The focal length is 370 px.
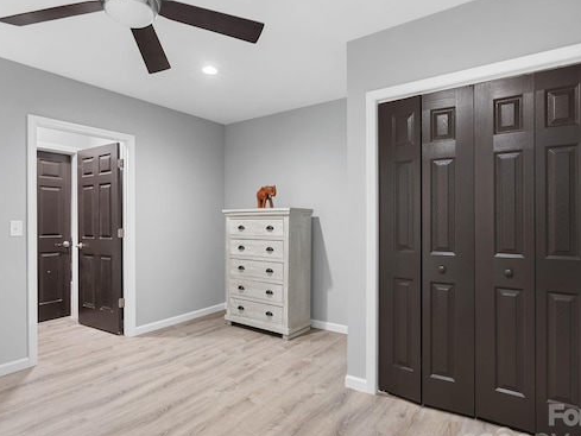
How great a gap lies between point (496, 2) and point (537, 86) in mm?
561

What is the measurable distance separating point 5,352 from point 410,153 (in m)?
3.41

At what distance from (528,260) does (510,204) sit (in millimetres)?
319

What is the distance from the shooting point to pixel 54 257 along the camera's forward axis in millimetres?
4600

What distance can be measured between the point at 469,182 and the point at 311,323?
2.56 metres

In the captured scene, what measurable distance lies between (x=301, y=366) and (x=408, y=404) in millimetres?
940

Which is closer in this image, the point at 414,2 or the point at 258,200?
the point at 414,2

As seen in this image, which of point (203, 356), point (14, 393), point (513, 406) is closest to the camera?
point (513, 406)

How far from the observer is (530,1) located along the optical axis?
2039 mm

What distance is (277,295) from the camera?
3.83 meters

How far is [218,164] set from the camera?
4923mm

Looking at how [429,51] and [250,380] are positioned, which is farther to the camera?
[250,380]

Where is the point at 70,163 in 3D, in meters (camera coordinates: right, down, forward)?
(-2.80, -0.70, 4.75)

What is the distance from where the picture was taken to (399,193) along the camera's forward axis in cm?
246

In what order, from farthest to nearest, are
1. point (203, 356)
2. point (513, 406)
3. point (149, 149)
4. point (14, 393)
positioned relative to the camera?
point (149, 149), point (203, 356), point (14, 393), point (513, 406)

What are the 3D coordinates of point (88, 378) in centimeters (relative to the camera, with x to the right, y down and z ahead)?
(-155, 123, 285)

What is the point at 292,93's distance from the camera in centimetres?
382

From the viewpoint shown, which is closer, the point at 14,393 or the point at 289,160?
the point at 14,393

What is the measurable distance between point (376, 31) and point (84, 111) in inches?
106

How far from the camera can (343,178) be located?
3.99 meters

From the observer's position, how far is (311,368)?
3015 mm

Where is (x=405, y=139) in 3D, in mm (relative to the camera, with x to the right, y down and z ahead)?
(755, -514, 2437)

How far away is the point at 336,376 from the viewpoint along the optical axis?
2867 millimetres
